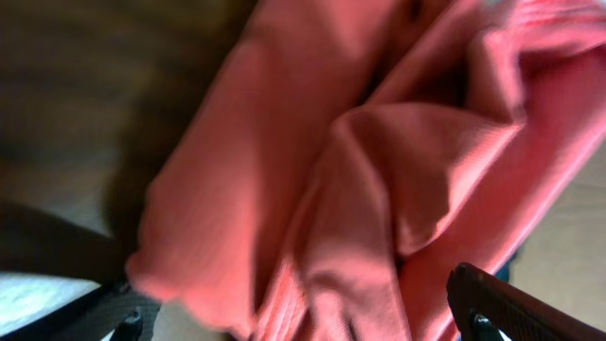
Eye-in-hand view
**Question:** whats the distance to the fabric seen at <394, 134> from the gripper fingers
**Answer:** About 2.1 inches from the fabric seen at <394, 134>.

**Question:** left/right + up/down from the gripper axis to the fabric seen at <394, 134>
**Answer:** It's 1.1 inches to the right and 1.6 inches up in the gripper's frame.

